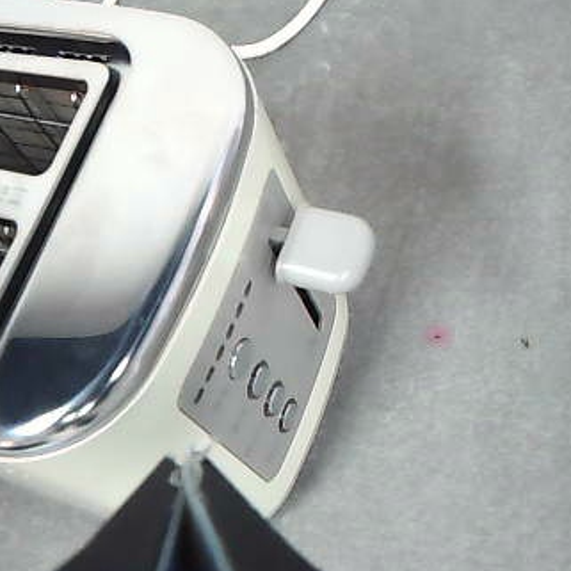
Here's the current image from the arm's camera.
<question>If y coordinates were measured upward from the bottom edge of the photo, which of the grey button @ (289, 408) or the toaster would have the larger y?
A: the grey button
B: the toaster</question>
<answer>B</answer>
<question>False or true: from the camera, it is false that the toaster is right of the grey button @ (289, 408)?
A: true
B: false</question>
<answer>A</answer>
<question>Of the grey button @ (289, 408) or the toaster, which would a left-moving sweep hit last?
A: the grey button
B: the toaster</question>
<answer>B</answer>
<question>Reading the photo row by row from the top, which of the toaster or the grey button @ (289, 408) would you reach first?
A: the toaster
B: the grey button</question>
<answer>A</answer>
